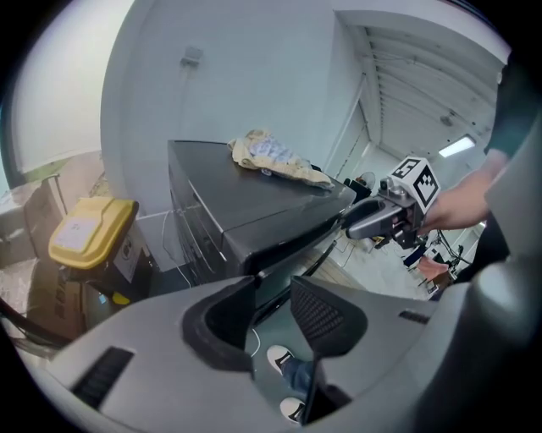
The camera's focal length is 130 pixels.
**So how far is pixel (223, 173) from pixel (369, 159) (inches)? Just the number.**
233.8

**Which is farther from the spot the photo was taken from, pixel (336, 172) or pixel (230, 171)?**
pixel (336, 172)

**Depth to pixel (369, 159), please. Give it in inches. Just the number.**
159.4

**please estimate depth for pixel (310, 230)
Give it in inches. Just the number.**
6.1

**What is the depth value of pixel (311, 239) (inches)? Just the number.**
6.4

**depth check: pixel (255, 261) vs pixel (223, 173), which is farther**
pixel (223, 173)

